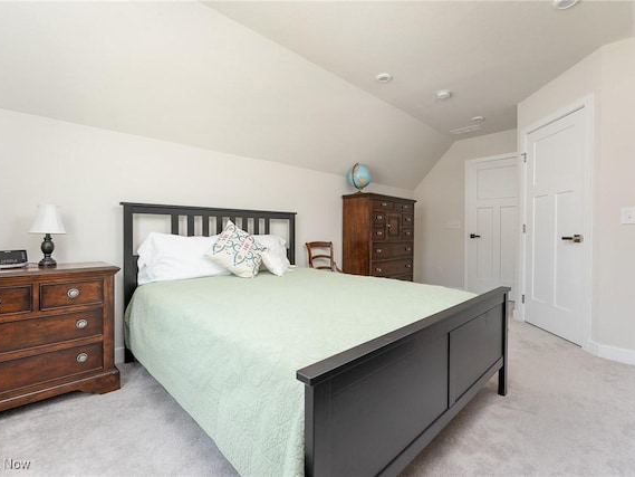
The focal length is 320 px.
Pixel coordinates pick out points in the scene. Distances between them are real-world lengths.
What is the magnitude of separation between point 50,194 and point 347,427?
7.92 feet

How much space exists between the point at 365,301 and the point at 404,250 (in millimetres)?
2859

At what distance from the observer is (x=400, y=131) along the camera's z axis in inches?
159

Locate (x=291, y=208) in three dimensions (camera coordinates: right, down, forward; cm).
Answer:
(-29, -35, 364)

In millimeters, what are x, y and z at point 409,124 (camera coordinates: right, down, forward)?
(1179, -1459, 4016)

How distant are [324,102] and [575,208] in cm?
247

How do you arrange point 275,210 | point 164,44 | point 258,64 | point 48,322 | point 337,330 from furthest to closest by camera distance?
point 275,210
point 258,64
point 164,44
point 48,322
point 337,330

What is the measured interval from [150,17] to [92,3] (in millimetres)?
285

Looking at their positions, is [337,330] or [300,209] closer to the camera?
[337,330]

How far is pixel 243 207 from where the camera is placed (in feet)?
10.4

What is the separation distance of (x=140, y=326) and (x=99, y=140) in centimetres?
141

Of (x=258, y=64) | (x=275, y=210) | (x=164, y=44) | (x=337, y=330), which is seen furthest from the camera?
(x=275, y=210)

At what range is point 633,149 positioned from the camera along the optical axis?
2.30 meters

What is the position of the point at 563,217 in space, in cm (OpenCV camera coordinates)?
(226, -19, 284)

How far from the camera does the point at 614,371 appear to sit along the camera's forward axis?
7.09 ft

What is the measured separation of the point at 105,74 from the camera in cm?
211

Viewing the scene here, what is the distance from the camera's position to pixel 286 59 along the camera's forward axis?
255cm

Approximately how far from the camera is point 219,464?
1336mm

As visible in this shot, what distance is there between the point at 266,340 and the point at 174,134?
87.0 inches

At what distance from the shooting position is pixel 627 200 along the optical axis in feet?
7.63

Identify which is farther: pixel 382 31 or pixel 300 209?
pixel 300 209

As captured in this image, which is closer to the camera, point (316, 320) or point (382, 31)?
point (316, 320)

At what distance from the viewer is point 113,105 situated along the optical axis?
2.27 metres
